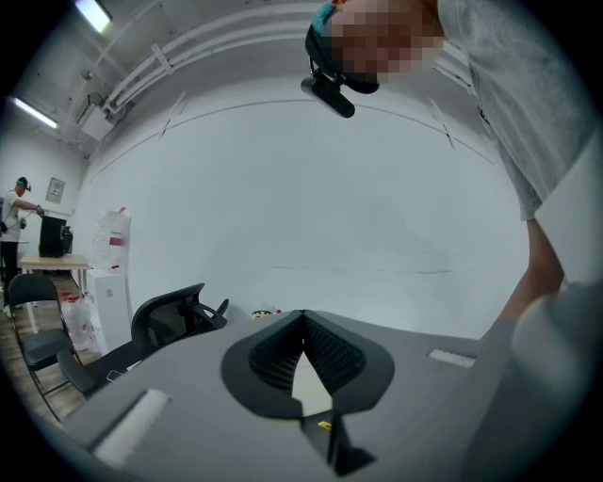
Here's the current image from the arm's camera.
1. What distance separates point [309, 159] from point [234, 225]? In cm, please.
51
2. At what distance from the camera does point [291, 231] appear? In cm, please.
65
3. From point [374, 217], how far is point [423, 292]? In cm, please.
48
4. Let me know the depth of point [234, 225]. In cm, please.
66
